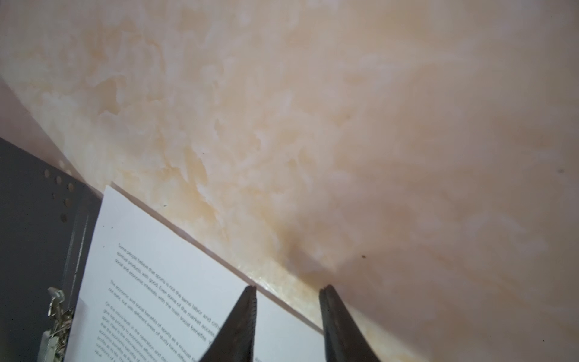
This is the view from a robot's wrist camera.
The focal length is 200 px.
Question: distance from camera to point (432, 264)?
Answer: 86 mm.

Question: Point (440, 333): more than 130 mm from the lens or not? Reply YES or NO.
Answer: NO.

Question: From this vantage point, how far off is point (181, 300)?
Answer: 139 mm.

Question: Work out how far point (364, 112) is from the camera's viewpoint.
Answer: 96 mm.

